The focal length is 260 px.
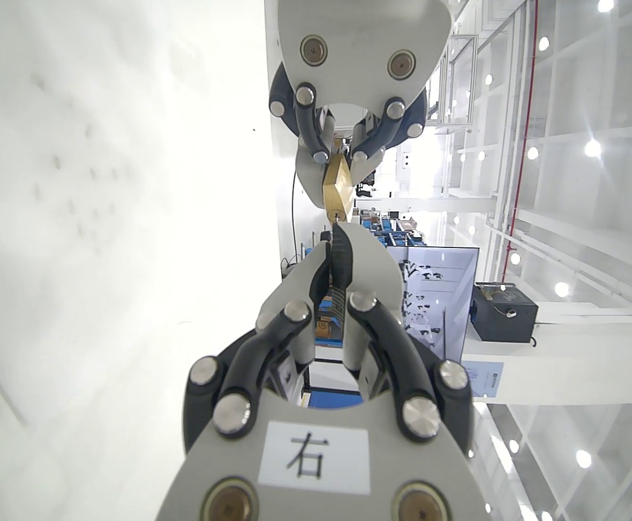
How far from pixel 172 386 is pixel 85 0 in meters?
0.345

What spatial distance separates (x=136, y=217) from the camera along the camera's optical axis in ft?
0.704

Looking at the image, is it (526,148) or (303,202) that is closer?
(303,202)

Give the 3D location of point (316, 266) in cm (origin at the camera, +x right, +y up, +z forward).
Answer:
(0.1, -0.2, 11.4)

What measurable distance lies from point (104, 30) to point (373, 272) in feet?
0.857

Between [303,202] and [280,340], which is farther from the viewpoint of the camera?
[303,202]

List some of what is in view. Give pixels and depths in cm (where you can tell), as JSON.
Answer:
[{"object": "lock", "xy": [338, 186], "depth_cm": 13.8}, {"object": "key", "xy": [338, 217]}]

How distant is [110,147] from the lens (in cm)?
18.4

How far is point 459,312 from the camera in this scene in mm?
2087

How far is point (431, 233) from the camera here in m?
6.817

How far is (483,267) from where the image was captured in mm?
5996

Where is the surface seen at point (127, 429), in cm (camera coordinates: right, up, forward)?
(-16.8, -15.1, 22.4)

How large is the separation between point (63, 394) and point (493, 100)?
777.7cm

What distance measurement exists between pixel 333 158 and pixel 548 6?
24.957ft

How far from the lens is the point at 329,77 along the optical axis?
0.343 feet

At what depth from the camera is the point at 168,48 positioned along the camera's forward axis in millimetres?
219

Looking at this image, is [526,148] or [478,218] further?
[478,218]

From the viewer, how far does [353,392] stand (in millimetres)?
3385
